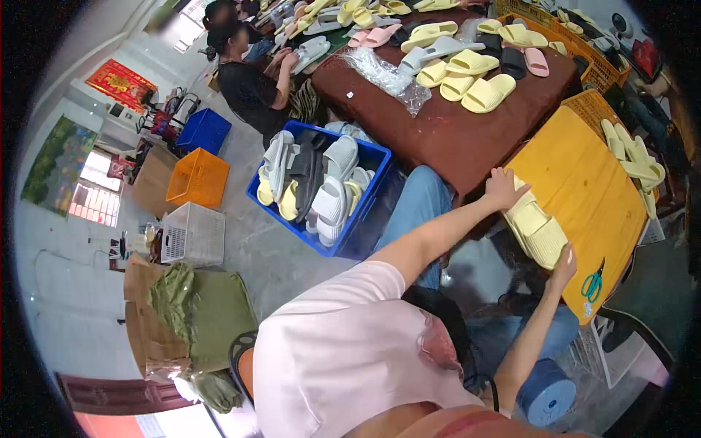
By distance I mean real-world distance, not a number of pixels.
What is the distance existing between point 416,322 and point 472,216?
27.9cm

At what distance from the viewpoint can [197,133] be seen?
6.426ft

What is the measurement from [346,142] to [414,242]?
61.8 cm

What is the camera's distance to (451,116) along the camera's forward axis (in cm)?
62.5

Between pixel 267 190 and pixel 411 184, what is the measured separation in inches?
28.14

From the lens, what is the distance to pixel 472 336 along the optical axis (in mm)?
491

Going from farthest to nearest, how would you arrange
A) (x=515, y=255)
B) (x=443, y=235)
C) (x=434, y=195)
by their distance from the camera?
(x=515, y=255) → (x=434, y=195) → (x=443, y=235)

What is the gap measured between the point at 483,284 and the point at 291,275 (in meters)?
1.103

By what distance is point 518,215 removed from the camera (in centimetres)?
49.4

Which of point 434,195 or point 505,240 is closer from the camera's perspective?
point 434,195

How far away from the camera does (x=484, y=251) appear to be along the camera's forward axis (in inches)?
37.38

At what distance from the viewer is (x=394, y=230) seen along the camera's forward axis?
0.649 m

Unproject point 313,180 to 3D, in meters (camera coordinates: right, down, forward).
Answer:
(-0.174, -0.154, 0.812)

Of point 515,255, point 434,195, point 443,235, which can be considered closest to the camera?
point 443,235

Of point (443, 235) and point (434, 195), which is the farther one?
point (434, 195)

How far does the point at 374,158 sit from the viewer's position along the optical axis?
42.72 inches

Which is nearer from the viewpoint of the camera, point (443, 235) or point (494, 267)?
point (443, 235)

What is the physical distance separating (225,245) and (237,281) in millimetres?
455

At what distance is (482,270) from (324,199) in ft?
2.580

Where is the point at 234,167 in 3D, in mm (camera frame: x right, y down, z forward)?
(-1279, -558, 1997)

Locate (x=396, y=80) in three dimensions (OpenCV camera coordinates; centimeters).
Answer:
(13.6, -53.1, 71.5)

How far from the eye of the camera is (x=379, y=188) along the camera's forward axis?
0.846 metres

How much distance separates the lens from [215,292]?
3.789 ft
